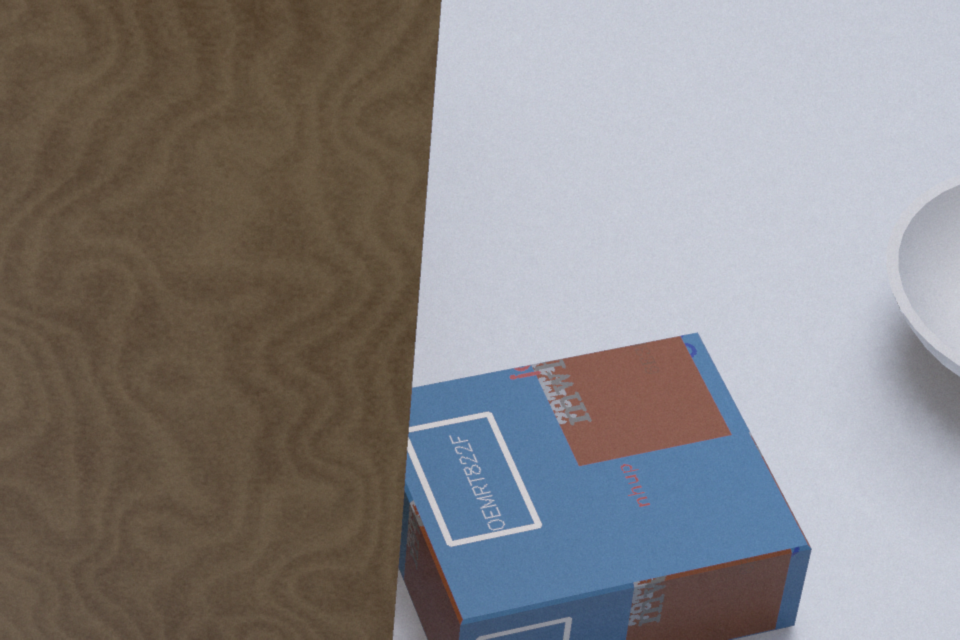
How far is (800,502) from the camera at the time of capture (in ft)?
2.359

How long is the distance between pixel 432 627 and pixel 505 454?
1.70 inches

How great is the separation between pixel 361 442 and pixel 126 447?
0.104 ft

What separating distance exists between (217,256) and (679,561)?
11.83 inches

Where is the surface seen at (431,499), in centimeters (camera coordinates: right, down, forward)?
(-1.1, 4.0, 67.3)

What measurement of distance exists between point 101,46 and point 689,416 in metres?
0.357

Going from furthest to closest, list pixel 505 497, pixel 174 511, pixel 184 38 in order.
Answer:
pixel 505 497, pixel 174 511, pixel 184 38

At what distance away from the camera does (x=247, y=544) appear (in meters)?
0.421

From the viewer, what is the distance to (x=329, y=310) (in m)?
0.389

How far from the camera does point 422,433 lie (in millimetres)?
687

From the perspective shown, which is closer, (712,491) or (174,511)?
(174,511)

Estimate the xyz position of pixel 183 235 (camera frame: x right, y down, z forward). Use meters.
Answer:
(-0.037, -0.011, 0.379)

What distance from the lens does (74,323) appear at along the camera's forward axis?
389mm

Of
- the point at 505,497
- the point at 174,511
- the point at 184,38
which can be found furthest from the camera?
the point at 505,497

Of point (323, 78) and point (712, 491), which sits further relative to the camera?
point (712, 491)

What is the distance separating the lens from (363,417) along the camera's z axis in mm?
404

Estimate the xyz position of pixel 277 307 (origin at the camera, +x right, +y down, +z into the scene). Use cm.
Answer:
(-2.6, -0.2, 38.8)

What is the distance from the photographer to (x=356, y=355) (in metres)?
0.395

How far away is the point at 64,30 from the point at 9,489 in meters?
0.083

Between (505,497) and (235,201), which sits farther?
(505,497)

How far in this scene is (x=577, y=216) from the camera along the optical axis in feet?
2.574

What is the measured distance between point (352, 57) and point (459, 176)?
434 millimetres

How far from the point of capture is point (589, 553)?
26.18 inches
